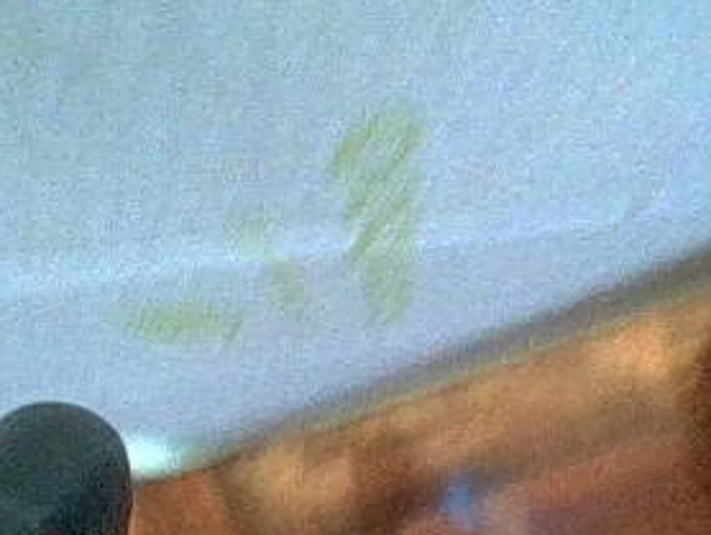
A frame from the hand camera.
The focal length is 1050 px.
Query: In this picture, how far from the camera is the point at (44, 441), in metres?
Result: 0.090 metres
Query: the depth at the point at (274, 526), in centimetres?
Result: 63.2 centimetres
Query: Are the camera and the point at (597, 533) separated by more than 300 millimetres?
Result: yep
